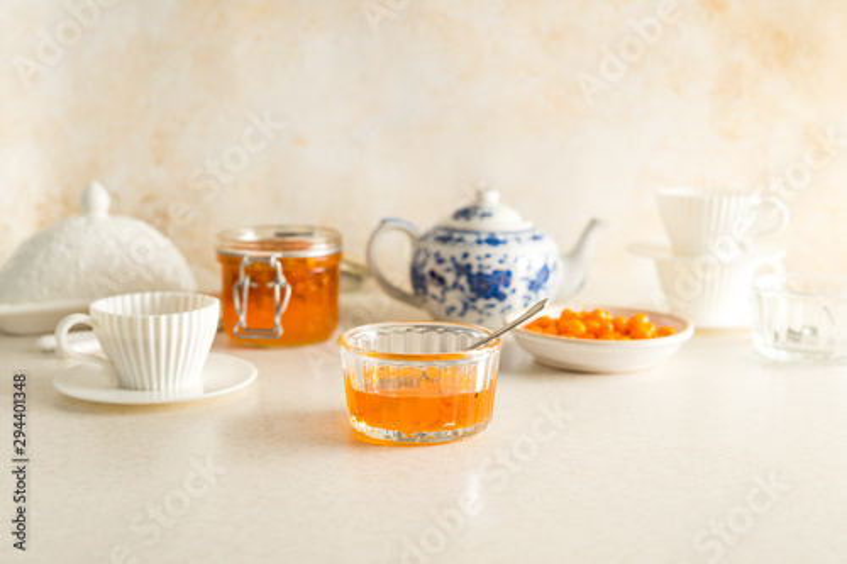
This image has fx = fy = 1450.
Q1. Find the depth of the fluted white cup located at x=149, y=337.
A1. approx. 1032 millimetres

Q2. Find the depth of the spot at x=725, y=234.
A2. approx. 1259 millimetres

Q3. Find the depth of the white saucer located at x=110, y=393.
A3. approx. 1033 millimetres

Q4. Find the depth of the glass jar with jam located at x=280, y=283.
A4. approx. 1178 millimetres

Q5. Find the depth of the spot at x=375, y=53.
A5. approx. 1419 millimetres

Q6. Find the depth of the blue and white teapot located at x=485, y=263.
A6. approx. 1214 millimetres

